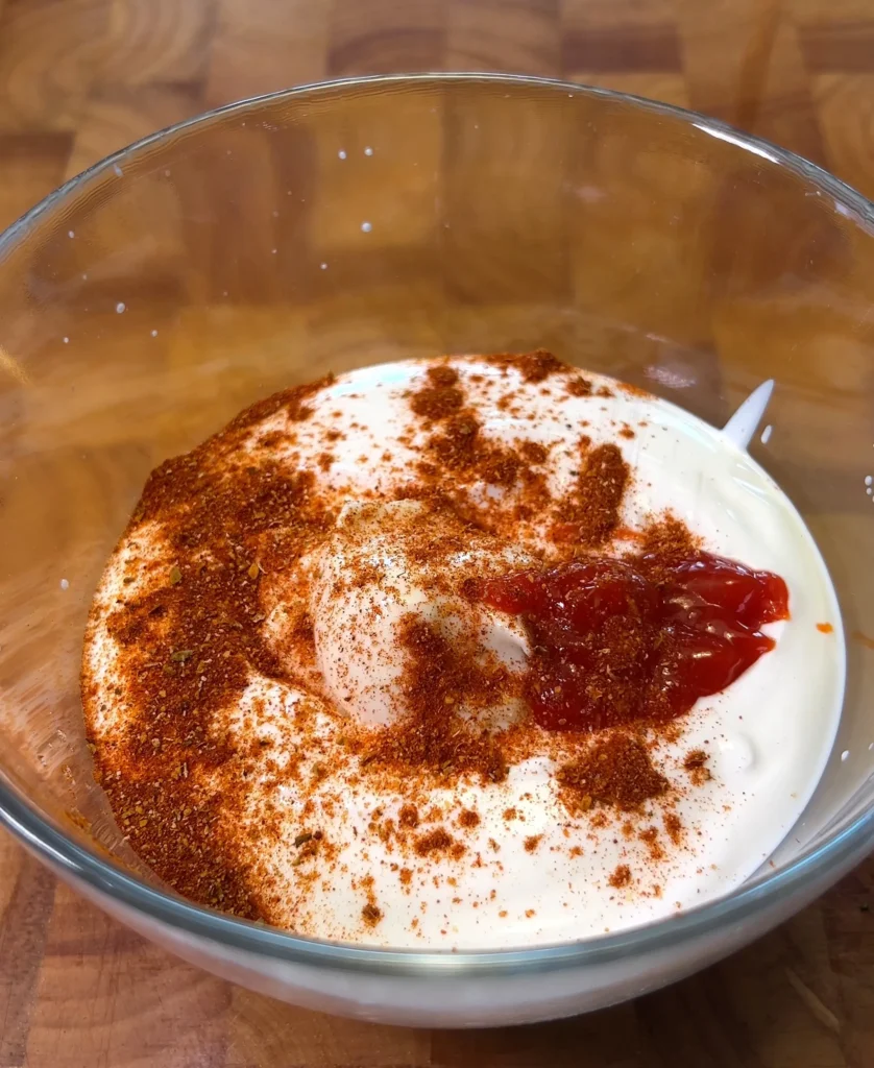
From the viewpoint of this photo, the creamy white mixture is 9.8 in away.
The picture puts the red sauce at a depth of 10.0 in.
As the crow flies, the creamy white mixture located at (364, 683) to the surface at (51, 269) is 4.2 in.
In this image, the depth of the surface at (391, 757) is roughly 9.7 in.
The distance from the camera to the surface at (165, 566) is 10.9 in.
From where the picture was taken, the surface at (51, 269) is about 11.2 in away.
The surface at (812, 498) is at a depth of 11.6 in.
